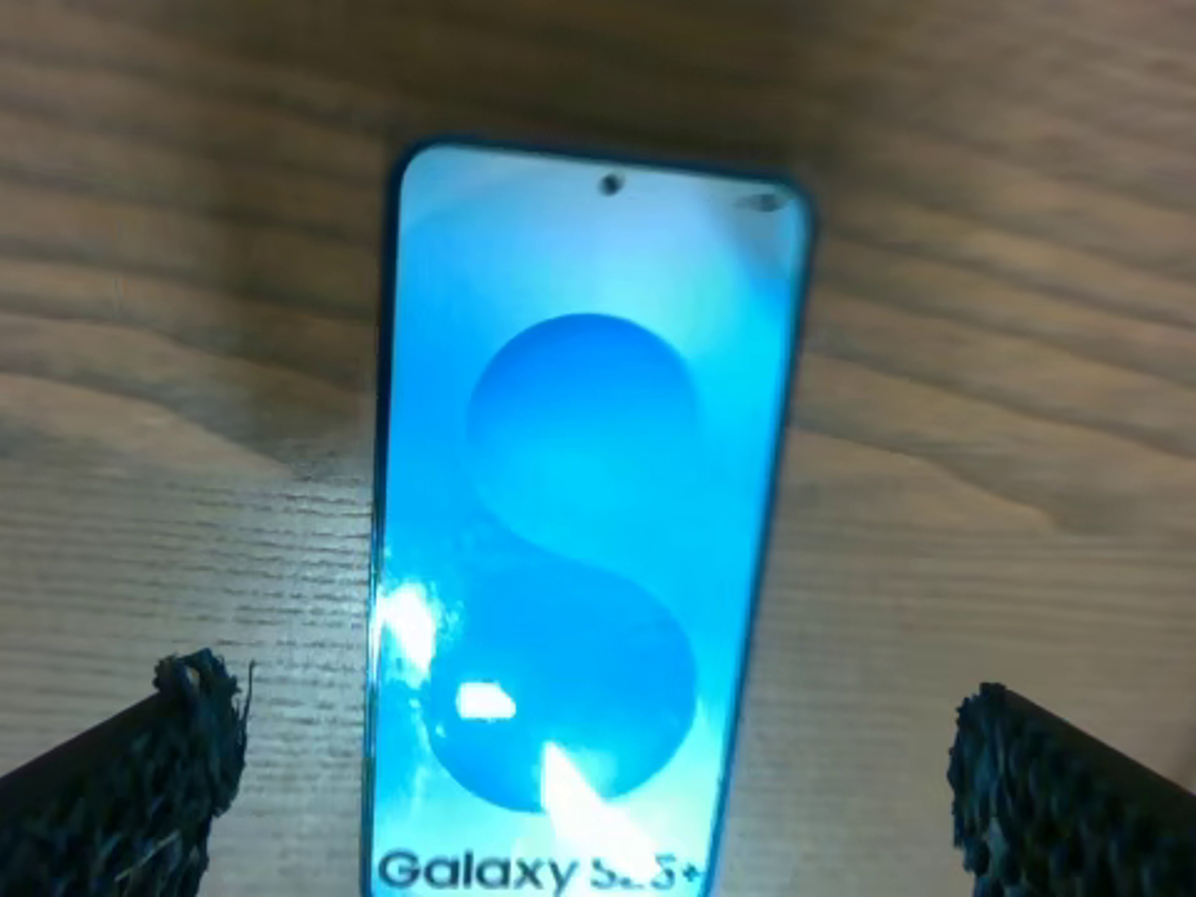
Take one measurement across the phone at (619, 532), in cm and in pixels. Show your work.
Actual size ≈ 7.4 cm
Edges: (375, 515), (763, 542)
Size in the image = √((763 − 375)² + (542 − 515)²) = 389 px
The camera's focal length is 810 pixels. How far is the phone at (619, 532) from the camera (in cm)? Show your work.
Distance from the camera = focal length × actual size / size in the image = 810 × 7.4 / 389 = 15.4 cm
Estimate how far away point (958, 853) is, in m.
0.19
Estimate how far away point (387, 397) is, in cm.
14.5
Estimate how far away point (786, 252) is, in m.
0.15
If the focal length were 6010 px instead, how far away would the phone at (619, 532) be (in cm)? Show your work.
Distance from the camera = focal length × actual size / size in the image = 6010 × 7.4 / 389 = 114.3 cm
